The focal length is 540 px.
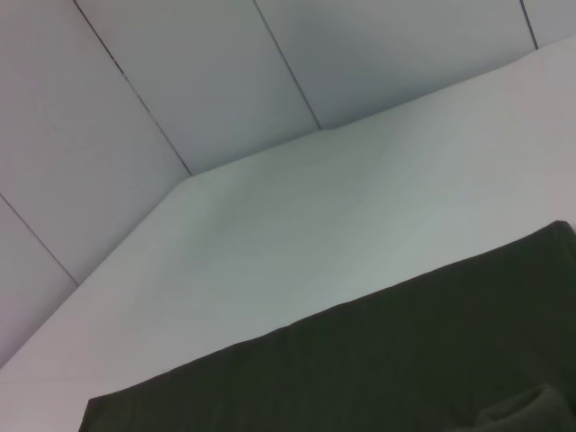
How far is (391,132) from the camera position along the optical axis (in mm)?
852

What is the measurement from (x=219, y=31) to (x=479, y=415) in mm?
851

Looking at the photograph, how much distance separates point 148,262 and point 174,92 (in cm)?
40.8

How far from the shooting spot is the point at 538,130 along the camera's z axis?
0.62 m

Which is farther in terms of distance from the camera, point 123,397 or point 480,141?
point 480,141

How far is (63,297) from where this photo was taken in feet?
3.33

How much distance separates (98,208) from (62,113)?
0.20m

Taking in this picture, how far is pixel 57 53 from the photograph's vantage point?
1088 millimetres

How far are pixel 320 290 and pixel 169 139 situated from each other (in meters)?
0.80

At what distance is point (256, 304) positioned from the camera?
24.47 inches

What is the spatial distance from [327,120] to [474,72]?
0.28m

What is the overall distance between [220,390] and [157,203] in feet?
2.52

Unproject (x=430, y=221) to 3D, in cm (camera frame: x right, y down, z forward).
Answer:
(14.6, 0.4, 57.9)

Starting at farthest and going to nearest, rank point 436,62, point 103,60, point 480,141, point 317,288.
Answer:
point 103,60, point 436,62, point 480,141, point 317,288

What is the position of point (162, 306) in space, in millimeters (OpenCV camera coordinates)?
(-180, 122, 755)

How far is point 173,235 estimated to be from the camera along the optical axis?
3.257ft

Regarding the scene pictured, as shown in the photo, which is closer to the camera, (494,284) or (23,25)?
(494,284)

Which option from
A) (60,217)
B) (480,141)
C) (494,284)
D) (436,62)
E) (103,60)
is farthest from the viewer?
(103,60)

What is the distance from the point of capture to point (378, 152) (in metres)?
0.81

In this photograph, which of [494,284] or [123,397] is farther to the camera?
[123,397]

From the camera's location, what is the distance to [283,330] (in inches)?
21.63

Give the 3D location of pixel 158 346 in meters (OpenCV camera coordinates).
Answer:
(-0.161, 0.155, 0.660)

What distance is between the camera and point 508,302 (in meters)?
0.42
